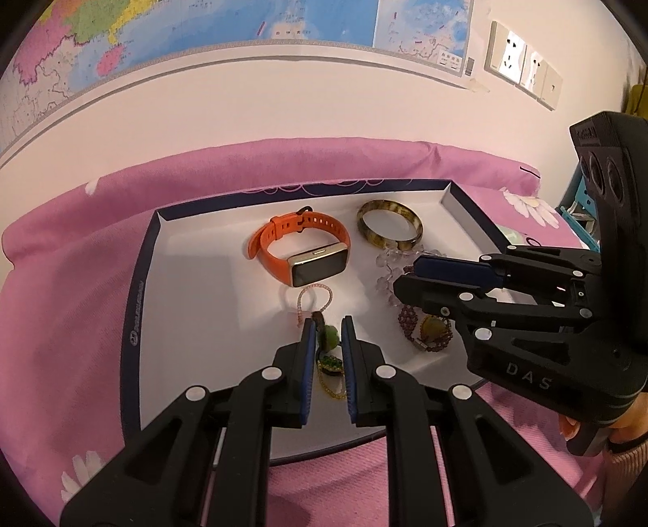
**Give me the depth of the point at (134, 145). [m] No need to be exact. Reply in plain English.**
The point at (134, 145) has a depth from the camera of 0.19 metres.

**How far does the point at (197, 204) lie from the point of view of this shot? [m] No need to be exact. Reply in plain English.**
Along the camera's viewing axis, the point at (197, 204) is 0.18 metres out.

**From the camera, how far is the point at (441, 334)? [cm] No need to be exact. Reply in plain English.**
The camera sees the point at (441, 334) at a depth of 14 centimetres.

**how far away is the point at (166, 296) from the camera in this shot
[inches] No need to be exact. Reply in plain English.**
Along the camera's viewing axis, the point at (166, 296) is 6 inches out.

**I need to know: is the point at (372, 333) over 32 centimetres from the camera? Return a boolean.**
false

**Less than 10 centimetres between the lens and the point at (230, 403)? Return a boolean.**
true

